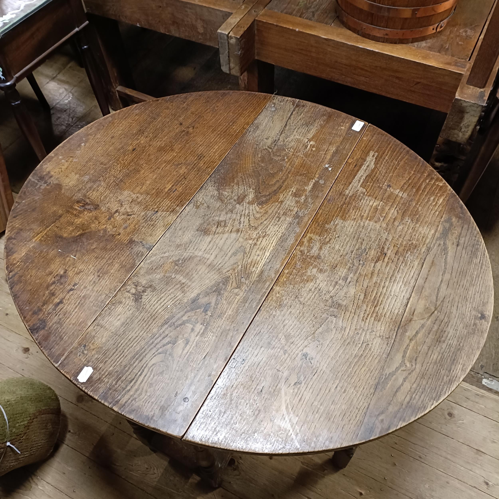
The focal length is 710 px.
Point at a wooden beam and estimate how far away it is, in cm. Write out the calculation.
Position in the image: (358, 60)
Edges: (256, 33), (457, 87)
Span in pixels = √((457 − 256)² + (87 − 33)²) = 208 px
Real span ≈ 56.0 cm
Distance = focal length × real span / span in pixels = 710 × 56.0 / 208 = 191.2 cm
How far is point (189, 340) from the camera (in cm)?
144.3
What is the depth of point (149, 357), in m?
1.425
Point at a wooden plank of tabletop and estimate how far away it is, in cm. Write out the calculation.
Position in the image: (213, 268)
Edges: (114, 408), (326, 109)
Span in pixels = √((326 − 114)² + (408 − 109)²) = 367 px
Real span ≈ 78.6 cm
Distance = focal length × real span / span in pixels = 710 × 78.6 / 367 = 152.1 cm
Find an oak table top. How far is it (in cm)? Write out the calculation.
Position in the image: (249, 273)
Edges: (8, 228), (490, 315)
Span in pixels = √((490 − 8)² + (315 − 228)²) = 490 px
Real span ≈ 104.6 cm
Distance = focal length × real span / span in pixels = 710 × 104.6 / 490 = 151.6 cm
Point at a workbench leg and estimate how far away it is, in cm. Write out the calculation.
Position in the image: (111, 59)
Edges: (101, 16), (122, 108)
Span in pixels = √((122 − 101)² + (108 − 16)²) = 94 px
Real span ≈ 32.3 cm
Distance = focal length × real span / span in pixels = 710 × 32.3 / 94 = 244.0 cm
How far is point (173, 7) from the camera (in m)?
2.085
